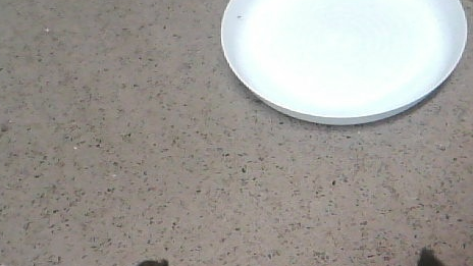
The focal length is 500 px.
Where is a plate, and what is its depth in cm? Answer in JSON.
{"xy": [337, 43], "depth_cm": 39.0}
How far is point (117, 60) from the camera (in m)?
0.40
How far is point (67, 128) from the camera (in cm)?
36.4
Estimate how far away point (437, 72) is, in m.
0.36
